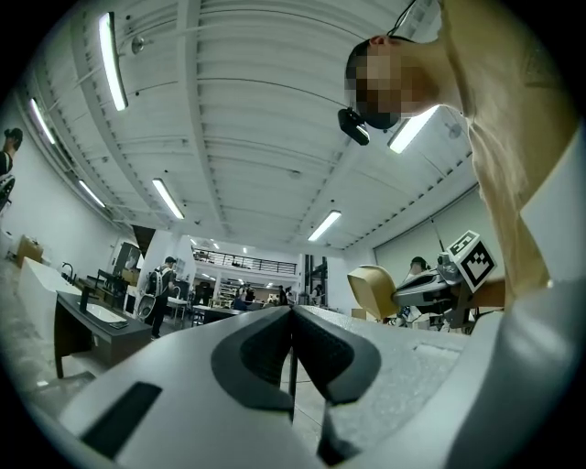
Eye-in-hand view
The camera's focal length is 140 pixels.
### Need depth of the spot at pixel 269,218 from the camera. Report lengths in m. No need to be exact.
3.2m

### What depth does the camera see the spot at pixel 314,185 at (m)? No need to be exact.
2.2m

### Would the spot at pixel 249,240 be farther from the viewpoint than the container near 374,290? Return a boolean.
True

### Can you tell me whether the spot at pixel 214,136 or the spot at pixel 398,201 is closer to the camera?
The spot at pixel 214,136

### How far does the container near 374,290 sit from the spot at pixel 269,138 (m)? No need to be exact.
1.9m

